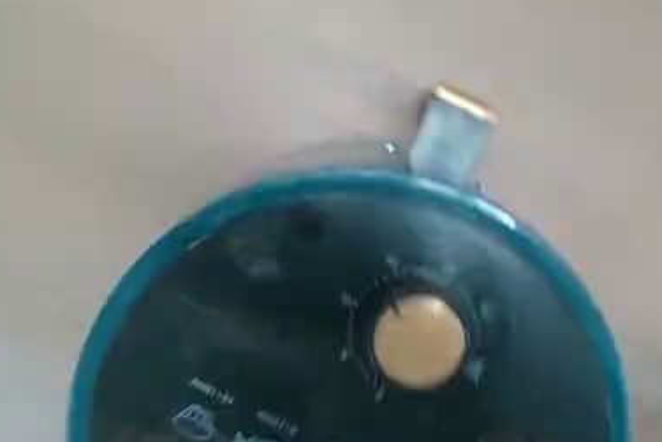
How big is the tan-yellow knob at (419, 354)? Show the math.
Physical span ≈ 3.2 cm
Opposite edges: (419, 294), (419, 388)
Apparent span = 388 − 294 = 94 px
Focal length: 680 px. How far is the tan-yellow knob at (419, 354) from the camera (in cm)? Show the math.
Depth = focal length × physical span / apparent span = 680 × 3.2 / 94 = 23.1 cm
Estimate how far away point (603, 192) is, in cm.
50.6
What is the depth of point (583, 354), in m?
0.25
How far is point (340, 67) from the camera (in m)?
0.49
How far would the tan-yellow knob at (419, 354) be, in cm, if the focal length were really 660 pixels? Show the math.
Depth = focal length × physical span / apparent span = 660 × 3.2 / 94 = 22.5 cm
